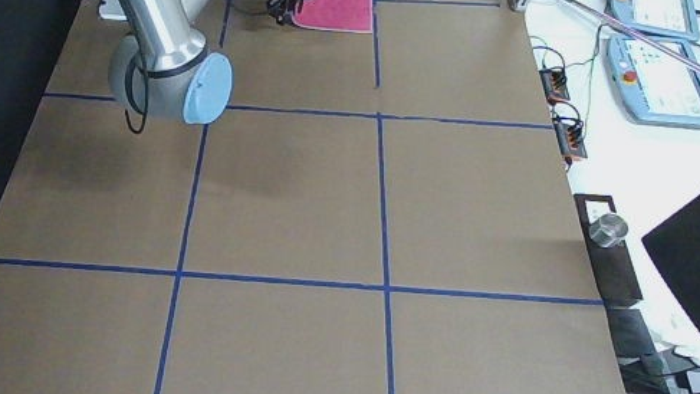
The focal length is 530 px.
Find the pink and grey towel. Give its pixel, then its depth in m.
(344, 2), 1.448 m
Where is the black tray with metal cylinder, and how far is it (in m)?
(614, 266), 1.067 m
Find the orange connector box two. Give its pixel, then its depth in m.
(568, 130), 1.292 m
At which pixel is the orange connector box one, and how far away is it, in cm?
(555, 82), 137.1 cm
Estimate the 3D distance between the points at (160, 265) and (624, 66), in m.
1.294
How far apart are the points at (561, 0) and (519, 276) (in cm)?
98.3
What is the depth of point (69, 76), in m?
1.298
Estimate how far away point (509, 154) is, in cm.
117.7
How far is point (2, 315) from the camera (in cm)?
97.8
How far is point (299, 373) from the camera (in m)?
0.921
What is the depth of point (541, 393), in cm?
90.2
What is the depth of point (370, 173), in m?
1.148
